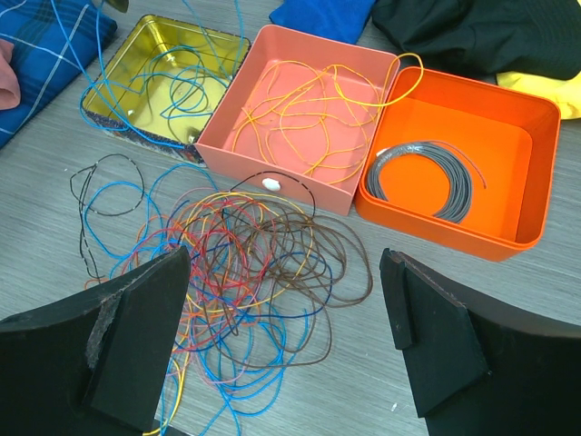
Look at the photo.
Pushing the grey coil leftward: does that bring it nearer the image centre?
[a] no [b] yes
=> b
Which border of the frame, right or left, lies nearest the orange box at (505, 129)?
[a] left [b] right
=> b
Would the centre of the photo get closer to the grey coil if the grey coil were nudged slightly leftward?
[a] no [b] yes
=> b
